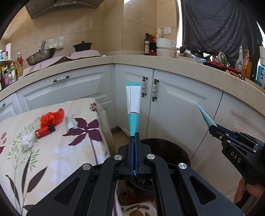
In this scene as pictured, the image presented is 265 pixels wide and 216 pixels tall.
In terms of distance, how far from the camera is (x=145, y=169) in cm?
6.9

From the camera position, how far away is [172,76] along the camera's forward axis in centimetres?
40.7

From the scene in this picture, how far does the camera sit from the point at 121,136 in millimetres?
1022

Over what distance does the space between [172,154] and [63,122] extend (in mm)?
476

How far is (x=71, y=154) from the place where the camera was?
17.5 cm

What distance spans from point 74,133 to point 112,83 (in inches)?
25.69

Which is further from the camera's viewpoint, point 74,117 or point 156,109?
point 156,109

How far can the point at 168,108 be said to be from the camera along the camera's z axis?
48.6 cm

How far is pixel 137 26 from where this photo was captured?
2.419ft

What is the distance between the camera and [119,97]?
2.740 feet

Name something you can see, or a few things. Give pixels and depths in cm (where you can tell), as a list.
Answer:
- wok (40, 55)
- dark pot (82, 46): 70.9 cm
- dark trash bin (167, 149): 45.2 cm
- small white tube (70, 123): 24.9 cm
- beige counter (132, 60): 54.1 cm
- crumpled orange bag (53, 117): 22.9 cm

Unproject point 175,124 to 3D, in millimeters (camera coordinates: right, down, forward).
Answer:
(209, 63, 477)

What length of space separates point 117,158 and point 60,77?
2.301 ft

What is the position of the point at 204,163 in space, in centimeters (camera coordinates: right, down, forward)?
(35.4, 26.2, 37.4)

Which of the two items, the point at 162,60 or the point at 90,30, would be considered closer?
the point at 162,60

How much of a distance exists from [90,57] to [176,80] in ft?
1.865

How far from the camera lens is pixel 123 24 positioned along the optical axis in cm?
65.7

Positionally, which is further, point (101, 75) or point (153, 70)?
point (101, 75)
